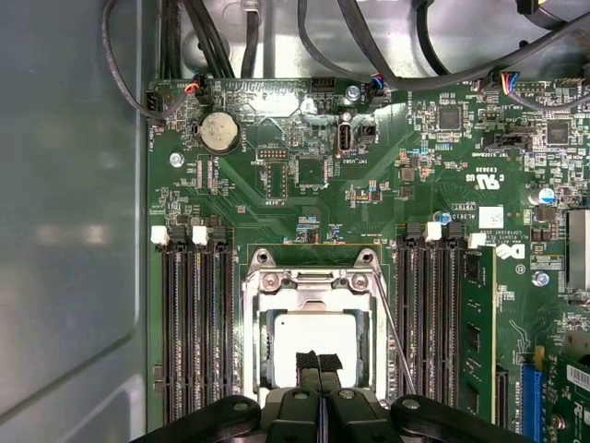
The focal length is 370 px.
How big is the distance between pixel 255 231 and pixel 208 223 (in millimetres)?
25

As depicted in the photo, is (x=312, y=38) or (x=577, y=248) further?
(x=312, y=38)

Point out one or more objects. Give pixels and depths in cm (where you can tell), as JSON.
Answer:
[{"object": "cpu cover", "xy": [310, 300], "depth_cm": 18.8}, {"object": "thin silver wire locking lever", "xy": [395, 336]}, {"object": "green circuit board", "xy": [304, 175], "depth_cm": 19.6}]

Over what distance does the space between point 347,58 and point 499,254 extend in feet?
0.453

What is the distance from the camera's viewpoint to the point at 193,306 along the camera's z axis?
0.193m

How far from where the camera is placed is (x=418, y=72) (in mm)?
208

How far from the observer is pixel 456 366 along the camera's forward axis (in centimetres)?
18.9

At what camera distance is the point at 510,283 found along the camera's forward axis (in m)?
0.194

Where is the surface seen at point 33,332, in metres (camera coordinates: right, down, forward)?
(-0.084, 0.034, 0.116)

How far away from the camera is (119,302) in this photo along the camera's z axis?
0.173 m

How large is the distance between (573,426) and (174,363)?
192mm

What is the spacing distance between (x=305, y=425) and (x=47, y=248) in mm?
102

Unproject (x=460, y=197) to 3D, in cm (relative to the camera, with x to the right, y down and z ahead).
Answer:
(8.9, -1.5, 19.4)

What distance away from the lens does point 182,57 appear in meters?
0.213

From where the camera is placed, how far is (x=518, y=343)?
194 mm

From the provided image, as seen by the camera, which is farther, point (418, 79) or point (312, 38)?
point (312, 38)

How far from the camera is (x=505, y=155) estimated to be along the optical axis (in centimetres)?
19.4
